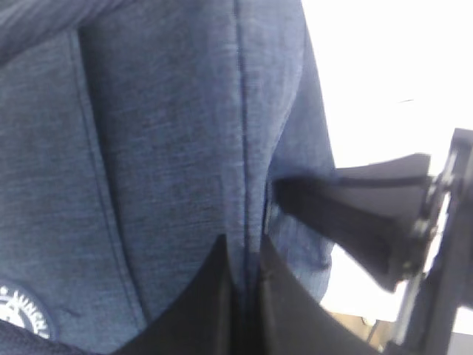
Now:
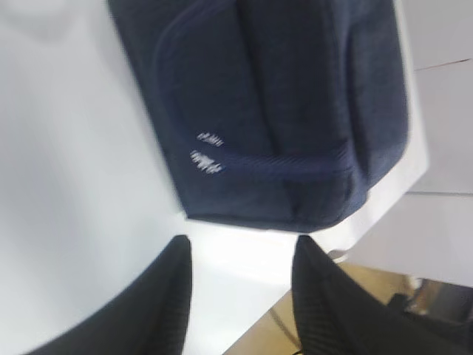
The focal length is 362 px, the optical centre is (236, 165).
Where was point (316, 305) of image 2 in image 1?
on the gripper
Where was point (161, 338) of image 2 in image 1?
on the gripper
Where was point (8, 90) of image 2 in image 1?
out of view
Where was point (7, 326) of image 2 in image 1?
out of view
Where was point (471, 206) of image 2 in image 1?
out of view
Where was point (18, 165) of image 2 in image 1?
out of view
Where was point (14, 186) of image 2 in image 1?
out of view
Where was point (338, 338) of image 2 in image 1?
on the gripper
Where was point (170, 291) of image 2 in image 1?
on the gripper
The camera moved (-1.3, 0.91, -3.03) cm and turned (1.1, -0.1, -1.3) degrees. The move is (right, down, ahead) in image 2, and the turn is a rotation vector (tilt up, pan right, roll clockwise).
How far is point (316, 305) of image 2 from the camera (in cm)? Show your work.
In image 1: it moves with the camera, so can't triangulate
Depth ~ 9.3 cm
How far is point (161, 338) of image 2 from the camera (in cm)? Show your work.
In image 1: it moves with the camera, so can't triangulate
Depth ~ 7.6 cm
